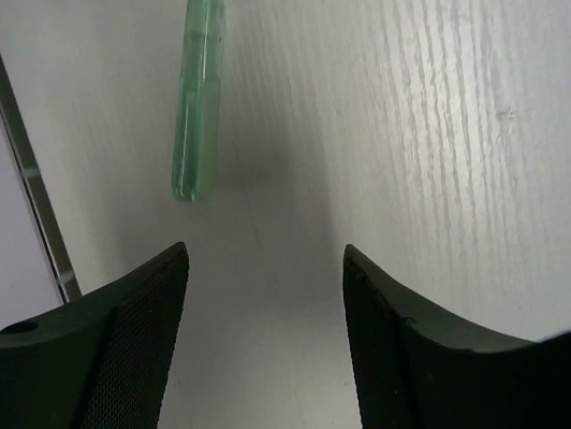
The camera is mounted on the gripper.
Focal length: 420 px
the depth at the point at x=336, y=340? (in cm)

19.5

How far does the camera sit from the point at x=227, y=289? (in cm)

19.5

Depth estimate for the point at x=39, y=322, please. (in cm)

8.1

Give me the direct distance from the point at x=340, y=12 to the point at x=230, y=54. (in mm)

47

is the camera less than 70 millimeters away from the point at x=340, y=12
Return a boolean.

False

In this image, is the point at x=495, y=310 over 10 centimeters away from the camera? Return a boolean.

True

